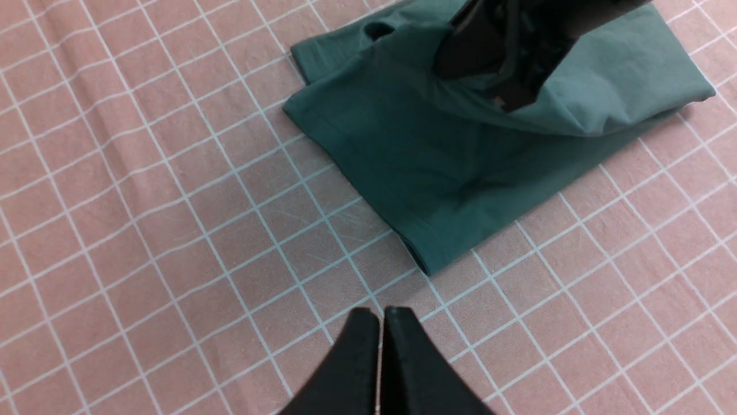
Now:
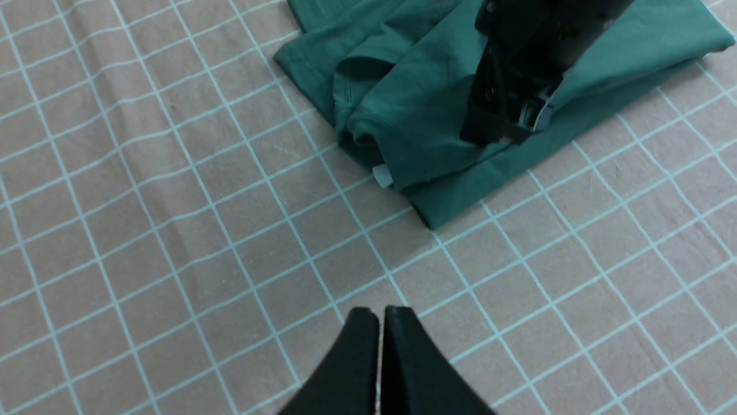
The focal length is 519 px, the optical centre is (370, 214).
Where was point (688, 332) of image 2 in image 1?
[669, 381]
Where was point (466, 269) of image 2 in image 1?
[466, 328]
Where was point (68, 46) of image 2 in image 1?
[75, 114]
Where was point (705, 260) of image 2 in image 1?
[684, 312]
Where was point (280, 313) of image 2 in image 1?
[296, 377]
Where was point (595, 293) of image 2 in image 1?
[585, 347]
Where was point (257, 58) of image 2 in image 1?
[261, 122]
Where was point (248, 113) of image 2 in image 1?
[256, 180]
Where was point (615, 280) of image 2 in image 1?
[603, 335]
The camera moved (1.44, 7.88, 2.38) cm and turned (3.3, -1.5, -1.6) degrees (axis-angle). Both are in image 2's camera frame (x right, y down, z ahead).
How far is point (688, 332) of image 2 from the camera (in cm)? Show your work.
In image 1: (669, 381)
Lens distortion: small
Corrected for the turn = (669, 381) rotated by (-3.3, 1.5, 1.6) degrees = (689, 426)
Shift in y = 426 - 332 = 94 px
Pixels from centre = 426 - 214 = 212 px
Depth = (focal length * move down - pixels from centre * move ahead) / shift = (519 * 7.88 - 212 * 2.38) / 94 = (4089.72 - 504.56) / 94 = 3585.16 / 94 = 38.1 cm
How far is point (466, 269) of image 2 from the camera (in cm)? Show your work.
In image 1: (466, 328)
Lens distortion: small
Corrected for the turn = (466, 328) rotated by (-3.3, 1.5, 1.6) degrees = (478, 363)
Shift in y = 363 - 269 = 94 px
Pixels from centre = 363 - 214 = 149 px
Depth = (focal length * move down - pixels from centre * move ahead) / shift = (519 * 7.88 - 149 * 2.38) / 94 = (4089.72 - 354.62) / 94 = 3735.1 / 94 = 39.7 cm
